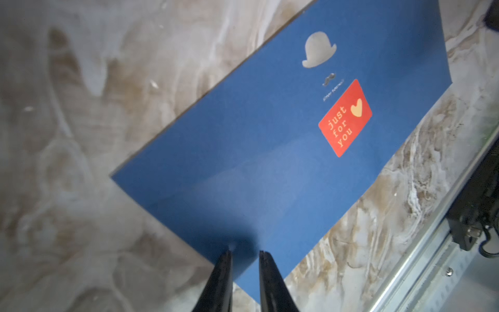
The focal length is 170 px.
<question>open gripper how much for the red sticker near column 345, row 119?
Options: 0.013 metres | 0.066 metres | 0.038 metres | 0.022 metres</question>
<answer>0.038 metres</answer>
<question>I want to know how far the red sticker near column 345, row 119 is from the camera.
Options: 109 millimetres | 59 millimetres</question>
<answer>109 millimetres</answer>
